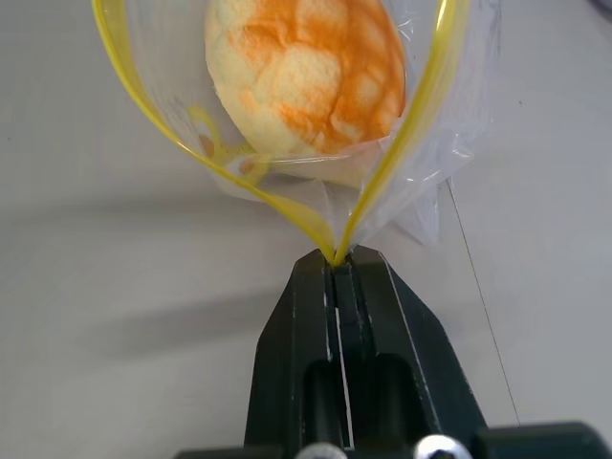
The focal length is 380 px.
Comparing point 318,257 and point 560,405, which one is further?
point 560,405

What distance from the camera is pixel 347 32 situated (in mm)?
121

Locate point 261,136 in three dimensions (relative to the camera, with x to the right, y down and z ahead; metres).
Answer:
(-0.013, -0.031, 0.127)

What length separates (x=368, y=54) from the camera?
4.88 inches

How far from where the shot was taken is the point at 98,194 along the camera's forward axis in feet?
0.422

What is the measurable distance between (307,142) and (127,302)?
0.080 metres

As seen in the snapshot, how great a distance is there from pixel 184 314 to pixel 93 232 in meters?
0.041

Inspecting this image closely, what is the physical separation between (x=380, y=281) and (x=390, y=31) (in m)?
0.102

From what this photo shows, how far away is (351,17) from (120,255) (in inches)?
4.31

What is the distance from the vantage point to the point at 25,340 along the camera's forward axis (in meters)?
0.110

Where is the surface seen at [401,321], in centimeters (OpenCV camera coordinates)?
(1.8, 1.6, 6.6)

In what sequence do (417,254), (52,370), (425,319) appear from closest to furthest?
(425,319), (52,370), (417,254)

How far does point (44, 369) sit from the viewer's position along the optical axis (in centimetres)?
11.0

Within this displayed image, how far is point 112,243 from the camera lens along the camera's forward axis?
12.7 centimetres

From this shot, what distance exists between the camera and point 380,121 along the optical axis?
0.419 ft

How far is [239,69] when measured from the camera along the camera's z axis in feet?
0.400

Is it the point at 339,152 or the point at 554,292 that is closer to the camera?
the point at 339,152

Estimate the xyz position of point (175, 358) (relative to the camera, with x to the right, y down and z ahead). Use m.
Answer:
(-0.042, 0.043, 0.126)

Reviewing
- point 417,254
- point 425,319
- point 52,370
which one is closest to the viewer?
point 425,319

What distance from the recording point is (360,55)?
0.403ft

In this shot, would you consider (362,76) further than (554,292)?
No

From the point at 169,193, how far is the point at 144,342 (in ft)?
0.172

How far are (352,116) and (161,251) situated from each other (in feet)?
0.264
